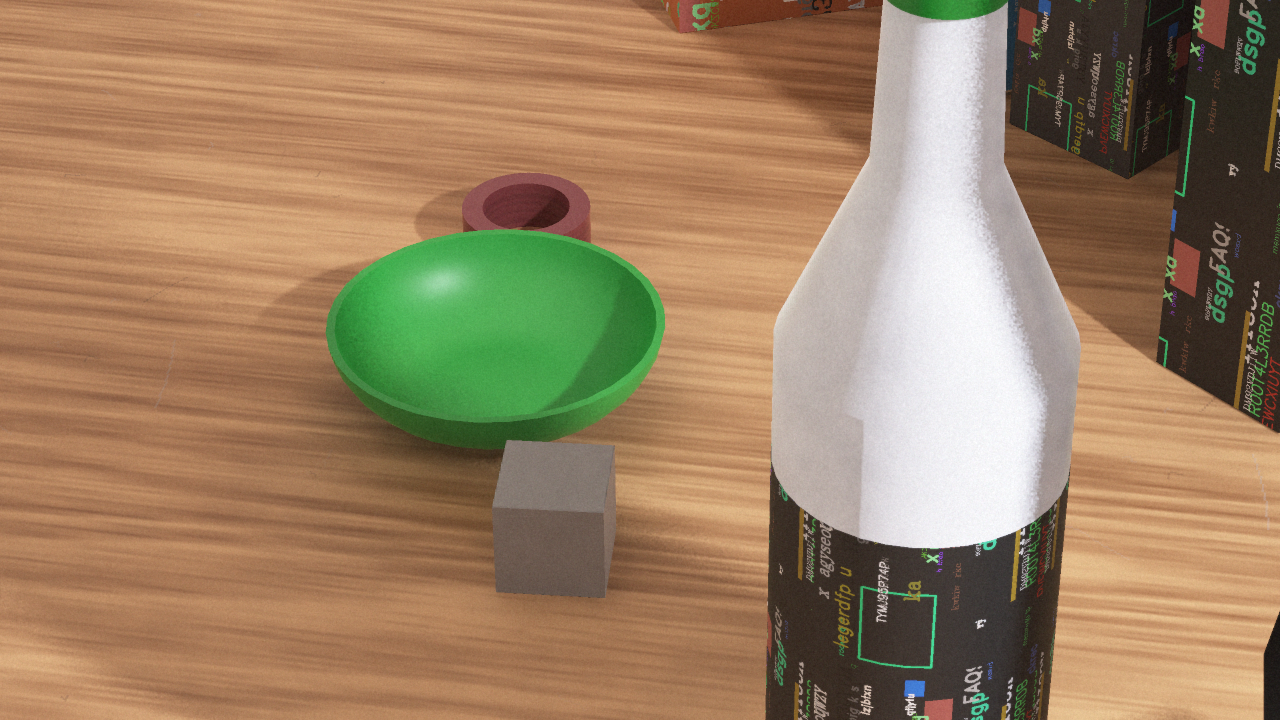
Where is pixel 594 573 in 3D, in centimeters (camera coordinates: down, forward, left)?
(6.7, 96.1, 1.4)

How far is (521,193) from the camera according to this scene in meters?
1.135

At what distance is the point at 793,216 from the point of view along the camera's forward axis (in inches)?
45.20

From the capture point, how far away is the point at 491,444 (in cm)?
100.4

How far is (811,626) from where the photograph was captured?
0.778 metres

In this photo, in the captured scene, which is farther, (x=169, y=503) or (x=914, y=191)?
(x=169, y=503)

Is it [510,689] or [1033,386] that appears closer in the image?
[1033,386]

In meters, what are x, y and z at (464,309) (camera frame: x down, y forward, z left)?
(-0.018, 1.083, 0.062)

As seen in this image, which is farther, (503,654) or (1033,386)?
(503,654)

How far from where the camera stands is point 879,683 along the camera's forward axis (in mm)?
775

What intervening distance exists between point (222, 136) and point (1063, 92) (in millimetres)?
327

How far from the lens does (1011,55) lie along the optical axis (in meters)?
1.204

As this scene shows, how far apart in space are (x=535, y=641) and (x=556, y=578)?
2.4 cm

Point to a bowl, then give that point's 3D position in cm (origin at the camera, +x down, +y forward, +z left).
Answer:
(495,336), at (-0.8, 107.8, 5.1)

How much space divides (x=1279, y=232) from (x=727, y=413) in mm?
195

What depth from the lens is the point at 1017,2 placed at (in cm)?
119.1

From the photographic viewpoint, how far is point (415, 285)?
3.539 feet

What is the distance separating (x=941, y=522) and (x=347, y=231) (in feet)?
1.468
